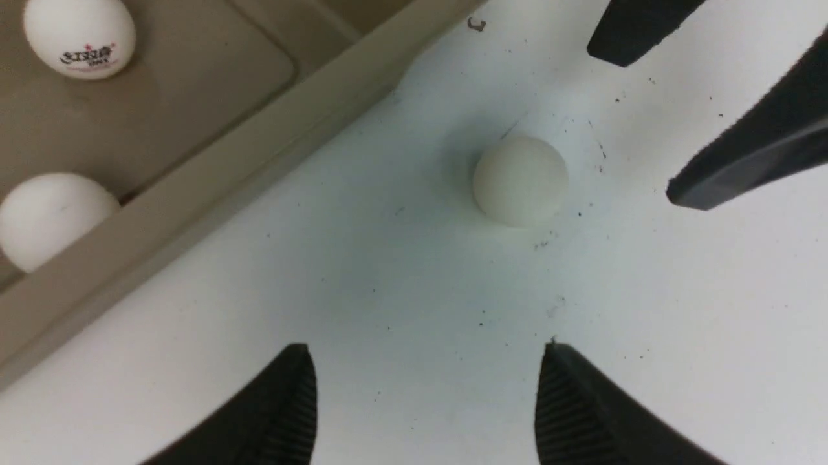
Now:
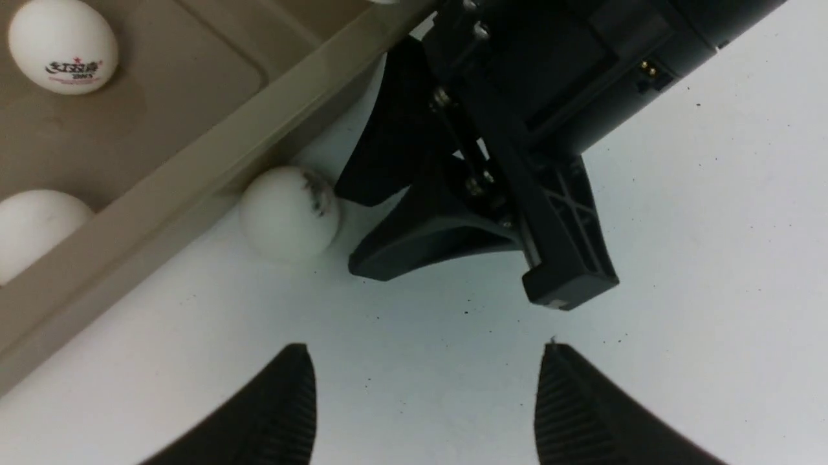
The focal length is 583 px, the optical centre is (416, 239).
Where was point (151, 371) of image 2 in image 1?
[156, 370]
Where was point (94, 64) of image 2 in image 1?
[107, 48]
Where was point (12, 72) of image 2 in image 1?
[26, 53]
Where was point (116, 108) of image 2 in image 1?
[131, 96]
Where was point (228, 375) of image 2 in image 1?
[235, 378]
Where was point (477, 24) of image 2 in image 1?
moved
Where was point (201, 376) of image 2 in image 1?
[207, 378]
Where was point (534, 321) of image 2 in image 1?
[550, 337]
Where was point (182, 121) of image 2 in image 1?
[199, 112]
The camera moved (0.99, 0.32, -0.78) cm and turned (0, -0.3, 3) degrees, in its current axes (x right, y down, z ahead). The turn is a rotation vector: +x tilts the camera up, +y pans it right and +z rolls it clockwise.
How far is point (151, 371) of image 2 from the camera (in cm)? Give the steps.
Same point in image 1: (156, 370)
Lens distortion: small
With the camera's turn undone = (156, 370) rotated by (0, 0.3, -3) degrees = (167, 383)
Shift in x = 167 - 151 = 16 px
Pixels from centre = 167 - 416 = -249 px
Depth = (focal length * move right - pixels from centre * move ahead) / shift = (583 * 0.99 - (-249) * (-0.78)) / 16 = (577.17 - 194.22) / 16 = 382.95 / 16 = 23.9 cm
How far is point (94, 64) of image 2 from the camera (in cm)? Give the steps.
Same point in image 1: (107, 48)
Lens distortion: small
With the camera's turn undone = (107, 48) rotated by (0, 0.3, -3) degrees = (101, 65)
Shift in x = 101 - 94 = 7 px, too small to triangulate
Depth by eye ≈ 26.4 cm
